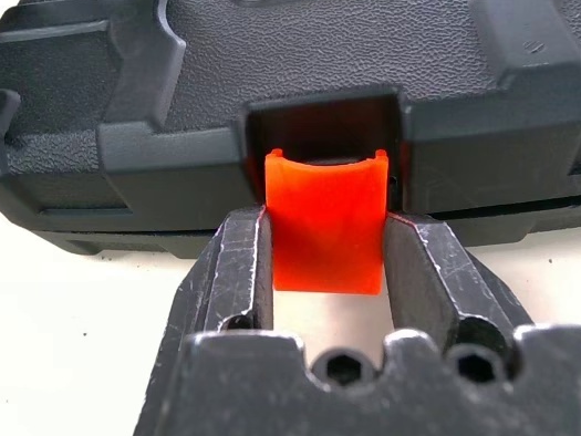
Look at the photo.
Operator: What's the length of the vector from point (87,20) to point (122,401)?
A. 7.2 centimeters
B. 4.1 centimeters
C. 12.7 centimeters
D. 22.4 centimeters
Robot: C. 12.7 centimeters
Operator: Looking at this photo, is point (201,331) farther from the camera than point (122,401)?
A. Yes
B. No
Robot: B. No
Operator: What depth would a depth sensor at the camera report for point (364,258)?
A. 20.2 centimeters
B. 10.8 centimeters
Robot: B. 10.8 centimeters
